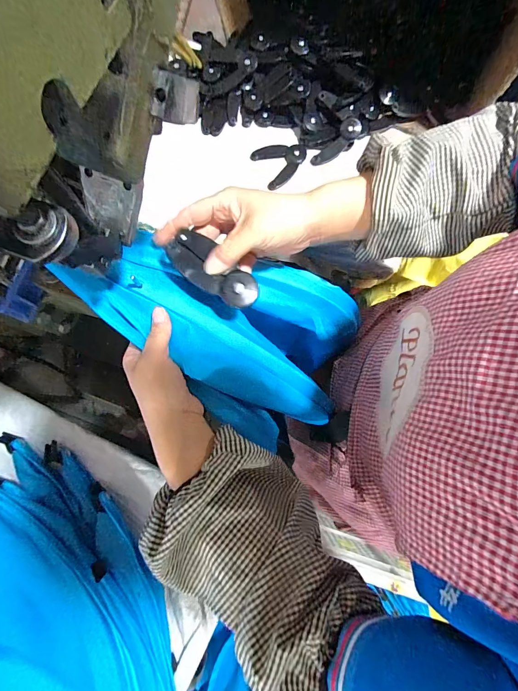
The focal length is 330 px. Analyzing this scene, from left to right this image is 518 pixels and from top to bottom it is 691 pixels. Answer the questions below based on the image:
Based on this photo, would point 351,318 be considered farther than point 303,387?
Yes

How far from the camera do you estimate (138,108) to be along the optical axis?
167mm

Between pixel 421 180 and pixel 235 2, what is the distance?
0.485m

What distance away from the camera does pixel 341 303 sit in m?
0.414

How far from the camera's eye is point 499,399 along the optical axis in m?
0.180

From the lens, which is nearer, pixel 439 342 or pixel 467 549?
pixel 467 549

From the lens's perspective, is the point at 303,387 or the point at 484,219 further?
the point at 303,387

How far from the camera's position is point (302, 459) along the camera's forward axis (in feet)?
2.047

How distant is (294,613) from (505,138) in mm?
411

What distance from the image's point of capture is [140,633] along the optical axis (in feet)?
1.295

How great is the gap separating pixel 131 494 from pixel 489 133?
1.920 ft

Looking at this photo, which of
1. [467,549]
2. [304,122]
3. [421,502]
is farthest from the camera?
[304,122]

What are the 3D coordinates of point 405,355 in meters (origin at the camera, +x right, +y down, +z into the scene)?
(0.128, 0.009, 0.289)

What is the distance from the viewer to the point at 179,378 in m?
0.287

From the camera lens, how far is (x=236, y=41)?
54.5 centimetres

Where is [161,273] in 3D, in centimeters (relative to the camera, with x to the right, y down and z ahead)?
(-9.4, -6.9, 31.6)

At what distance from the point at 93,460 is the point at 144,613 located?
205 mm

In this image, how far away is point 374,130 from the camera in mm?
575

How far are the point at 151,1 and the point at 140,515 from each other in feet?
1.687

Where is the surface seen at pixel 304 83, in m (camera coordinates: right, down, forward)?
(0.074, -0.428, 0.538)

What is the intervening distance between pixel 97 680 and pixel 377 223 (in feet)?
1.722

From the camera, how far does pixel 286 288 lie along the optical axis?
0.363 meters

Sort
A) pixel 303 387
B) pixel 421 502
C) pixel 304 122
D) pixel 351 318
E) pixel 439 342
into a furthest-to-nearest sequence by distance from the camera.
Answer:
pixel 304 122
pixel 351 318
pixel 303 387
pixel 439 342
pixel 421 502
